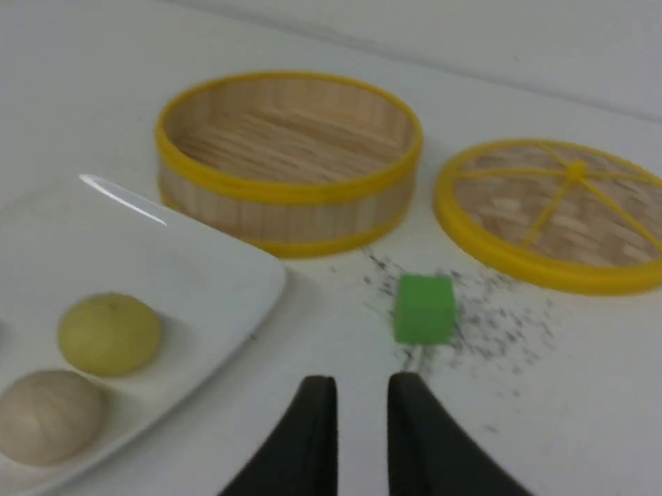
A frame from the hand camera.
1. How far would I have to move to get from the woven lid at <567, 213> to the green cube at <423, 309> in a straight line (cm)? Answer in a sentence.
The estimated distance from the green cube at <423, 309> to the woven lid at <567, 213> is 17.6 cm.
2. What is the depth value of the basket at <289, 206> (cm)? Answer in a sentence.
The camera is separated from the basket at <289, 206> by 44.7 cm.
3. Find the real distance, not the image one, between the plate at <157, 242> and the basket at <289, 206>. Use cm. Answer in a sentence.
In the real scene, the plate at <157, 242> and the basket at <289, 206> are separated by 10.7 cm, point to point.
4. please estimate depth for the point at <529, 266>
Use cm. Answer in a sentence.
The range from the camera to the point at <529, 266> is 46.1 cm.
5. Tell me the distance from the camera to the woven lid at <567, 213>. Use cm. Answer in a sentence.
From the lens, the woven lid at <567, 213> is about 49.5 cm away.
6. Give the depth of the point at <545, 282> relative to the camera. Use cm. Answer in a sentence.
From the lens, the point at <545, 282> is about 46.2 cm away.
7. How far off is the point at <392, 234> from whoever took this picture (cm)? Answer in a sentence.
Seen from the camera, the point at <392, 234> lies at a depth of 51.3 cm.
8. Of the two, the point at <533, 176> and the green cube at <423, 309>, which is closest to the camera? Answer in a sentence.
Of the point at <533, 176> and the green cube at <423, 309>, the camera is closer to the green cube at <423, 309>.
